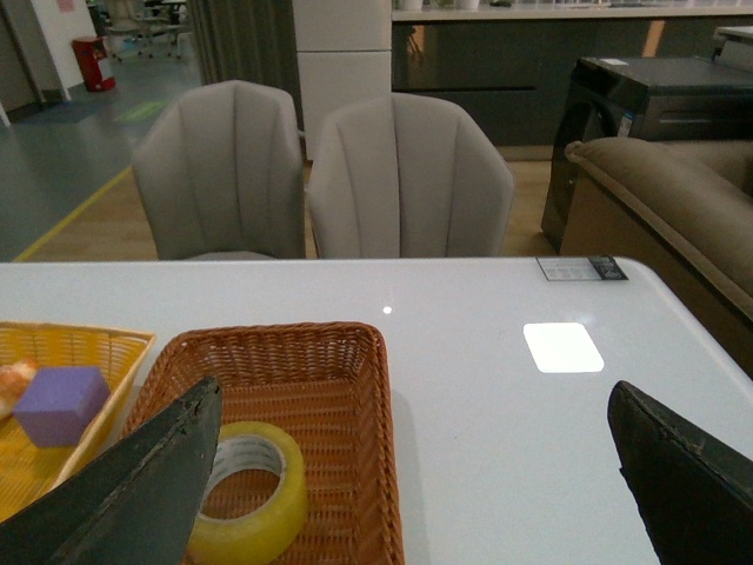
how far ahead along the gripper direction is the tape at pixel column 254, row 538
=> 13.5 centimeters
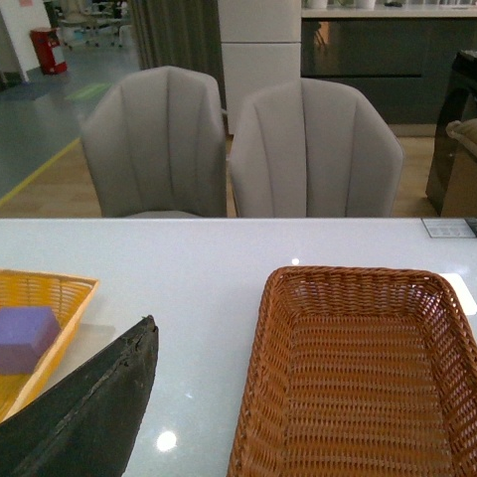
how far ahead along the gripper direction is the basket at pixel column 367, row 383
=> 25.4 centimeters
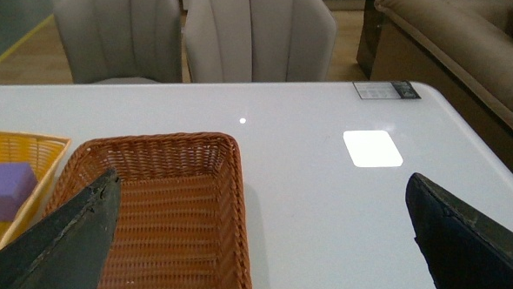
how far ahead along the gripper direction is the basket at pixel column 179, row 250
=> 20.8 centimeters
